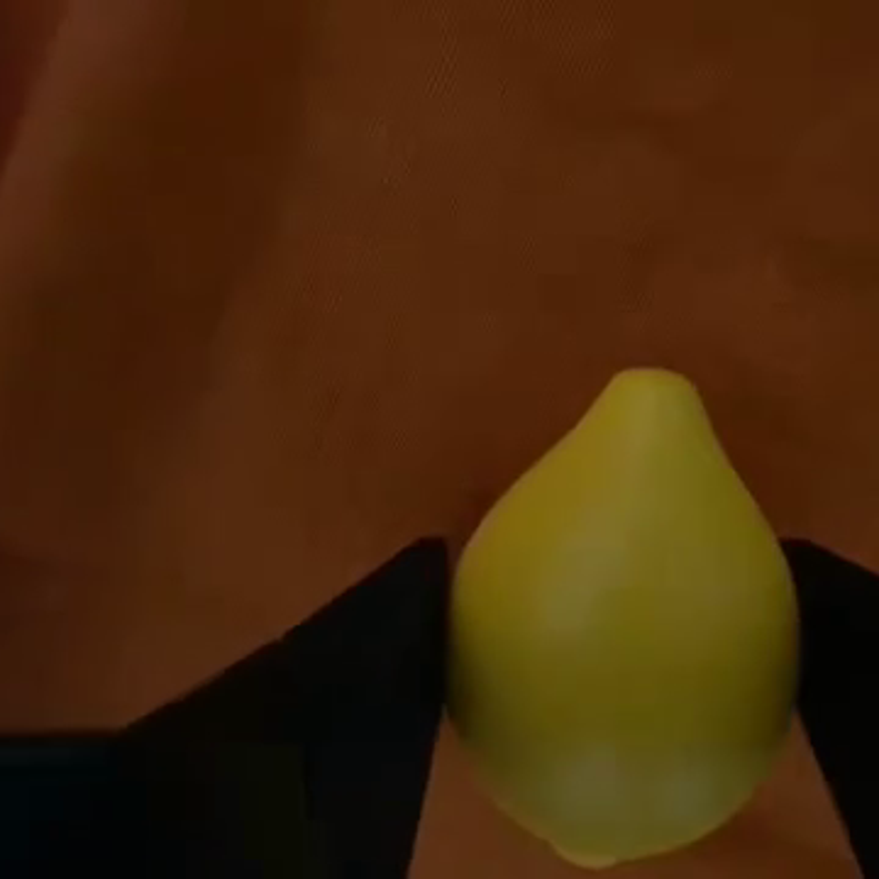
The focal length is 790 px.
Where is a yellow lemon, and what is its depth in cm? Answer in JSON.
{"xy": [621, 596], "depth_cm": 8.8}
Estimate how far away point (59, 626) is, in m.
0.127
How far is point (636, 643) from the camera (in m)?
0.087
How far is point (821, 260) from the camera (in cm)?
10.9
